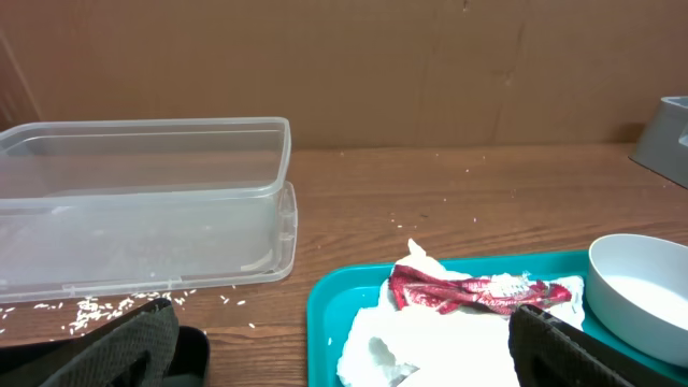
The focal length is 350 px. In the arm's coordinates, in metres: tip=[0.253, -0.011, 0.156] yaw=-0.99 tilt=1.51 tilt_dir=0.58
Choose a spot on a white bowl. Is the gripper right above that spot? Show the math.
White bowl: at (636, 286)
Spot straight below the gripper: below the image
Offset right in the image ≈ 0.279 m
Offset up in the image ≈ 0.176 m
Image right, in the arm's axes = (cos(yaw), sin(yaw)) = (cos(-0.99), sin(-0.99)) = (0.549, -0.836)
Image up, in the arm's axes = (-sin(yaw), cos(yaw)) = (0.836, 0.549)
Move = offset right × image right + offset up × image up = 0.279 × (0.549, -0.836) + 0.176 × (0.836, 0.549) = (0.300, -0.137) m
New position = tip + move = (0.253, -0.011) + (0.300, -0.137) = (0.553, -0.148) m
Length of the move = √(0.300² + (-0.137)²) = 0.330 m
Lined up (within 0.02 m)? 0.330 ≥ 0.02, so no
